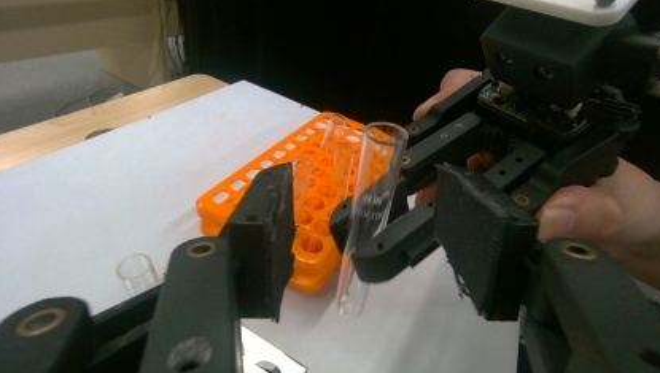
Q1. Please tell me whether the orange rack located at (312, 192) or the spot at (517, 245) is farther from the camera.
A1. Probably the orange rack located at (312, 192).

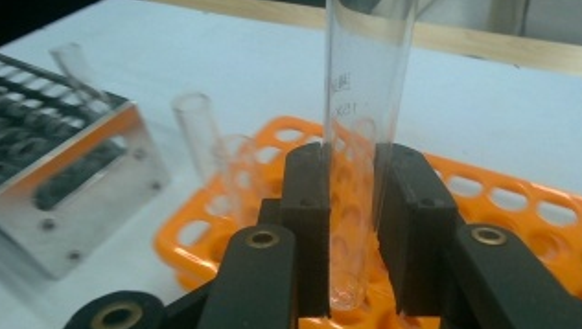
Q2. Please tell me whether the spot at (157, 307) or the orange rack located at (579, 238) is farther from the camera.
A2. Probably the orange rack located at (579, 238).

